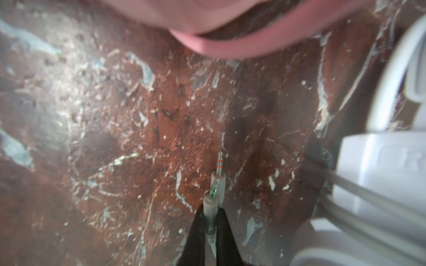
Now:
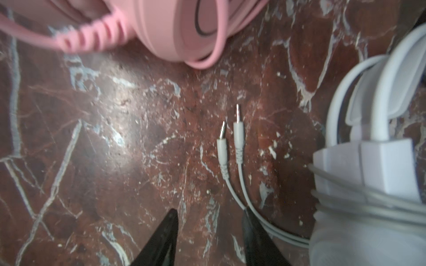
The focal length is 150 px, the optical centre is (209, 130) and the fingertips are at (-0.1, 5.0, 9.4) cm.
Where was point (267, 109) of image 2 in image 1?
[279, 129]
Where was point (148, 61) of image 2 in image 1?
[90, 5]
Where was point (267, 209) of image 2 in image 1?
[251, 245]
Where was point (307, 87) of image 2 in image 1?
[329, 107]
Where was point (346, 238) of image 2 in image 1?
out of view
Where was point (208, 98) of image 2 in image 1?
[200, 101]
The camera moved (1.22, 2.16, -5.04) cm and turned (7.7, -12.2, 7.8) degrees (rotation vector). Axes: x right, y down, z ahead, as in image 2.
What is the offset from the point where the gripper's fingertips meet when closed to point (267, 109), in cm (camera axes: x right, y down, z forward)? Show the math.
Match in image 1: (279, 129)
Lens distortion: small
Without the rotation = (279, 129) rotated by (-7.7, 12.2, -7.8) degrees = (324, 137)
Disparity in x = 324 - 267 = 57 px
Pixels from centre = 324 - 209 = 115 px
Depth = (focal length * move right - pixels from centre * move ahead) / disparity = (150 * 1.22 - 115 * (-5.04)) / 57 = (183 - (-579.6)) / 57 = 762.6 / 57 = 13.4 cm
Right of the camera ≈ 5.2 cm
Down from the camera ≈ -1.7 cm
From the fingertips = (right, down, depth) - fingertips = (5.2, -1.7, 13.4) - (-0.1, 5.0, 9.4) = (5.3, -6.7, 4.0) cm
Would the fingertips close on that exact spot? no
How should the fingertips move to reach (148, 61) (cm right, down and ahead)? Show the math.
Match in image 1: (90, 5)
Lens distortion: small
Without the rotation = (90, 5) rotated by (-7.7, 12.2, -7.8) degrees = (131, 60)
Disparity in x = 131 - 148 = -17 px
Pixels from centre = 131 - 209 = -78 px
Depth = (focal length * move right - pixels from centre * move ahead) / disparity = (150 * 1.22 - (-78) * (-5.04)) / (-17) = (183 - 393.12) / (-17) = -210.12 / (-17) = 12.4 cm
Right of the camera ≈ -5.0 cm
Down from the camera ≈ -5.3 cm
From the fingertips = (right, down, depth) - fingertips = (-5.0, -5.3, 12.4) - (-0.1, 5.0, 9.4) = (-4.9, -10.3, 3.0) cm
Would the fingertips close on that exact spot? no
